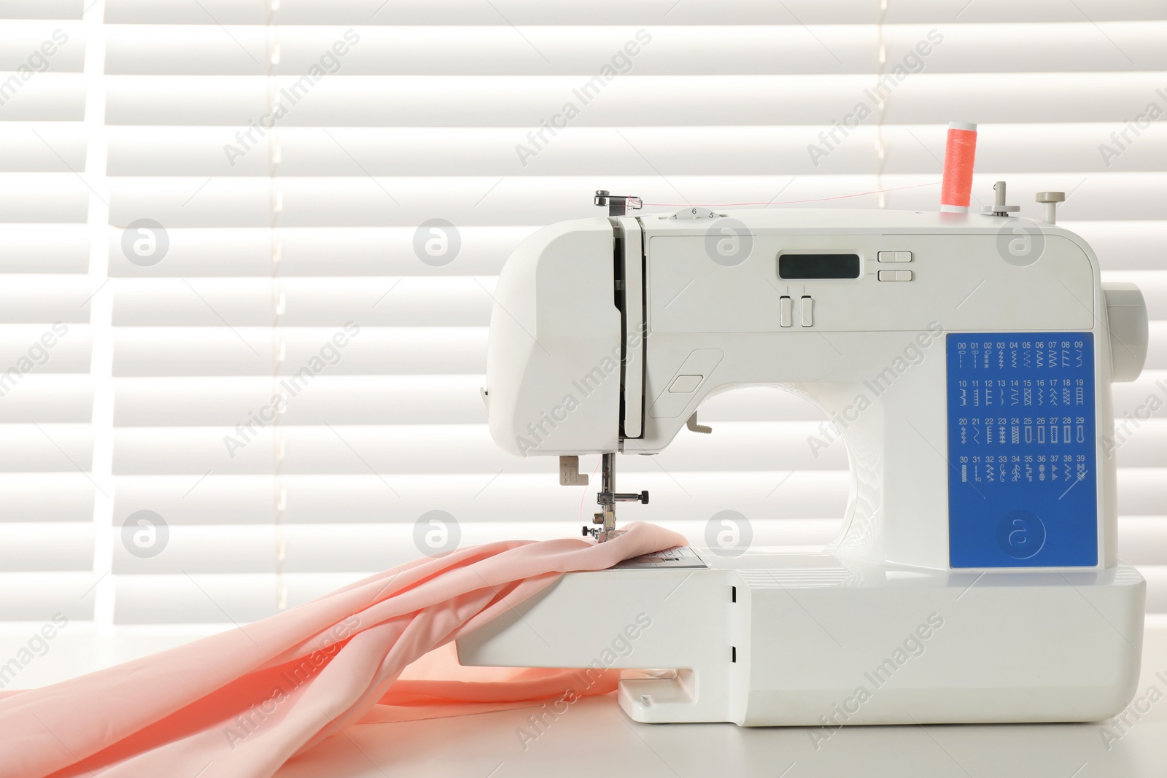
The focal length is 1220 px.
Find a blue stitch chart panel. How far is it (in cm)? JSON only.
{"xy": [1021, 449], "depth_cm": 73.4}
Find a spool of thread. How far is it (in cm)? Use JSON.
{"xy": [958, 167], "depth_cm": 77.6}
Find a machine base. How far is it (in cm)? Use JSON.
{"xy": [836, 639], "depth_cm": 69.9}
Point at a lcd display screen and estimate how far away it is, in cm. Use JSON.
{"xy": [818, 266], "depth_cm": 73.7}
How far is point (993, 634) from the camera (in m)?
0.70
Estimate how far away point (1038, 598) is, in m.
0.70
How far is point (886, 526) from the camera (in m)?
0.75
